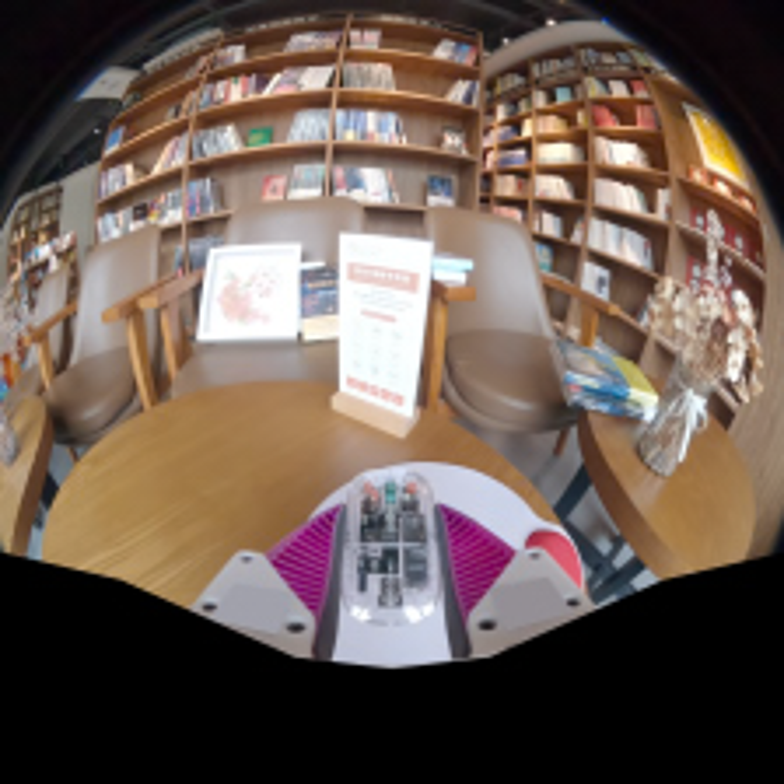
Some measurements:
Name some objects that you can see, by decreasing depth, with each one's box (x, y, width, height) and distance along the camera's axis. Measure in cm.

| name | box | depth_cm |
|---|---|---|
| dark blue book | [427, 175, 28, 31] | 160.1 |
| brown leather chair | [140, 196, 224, 203] | 82.1 |
| dark blue book | [301, 266, 39, 74] | 80.5 |
| white picture frame | [196, 245, 105, 98] | 77.0 |
| brown leather chair | [427, 206, 147, 228] | 74.0 |
| white menu sign | [340, 234, 94, 182] | 29.4 |

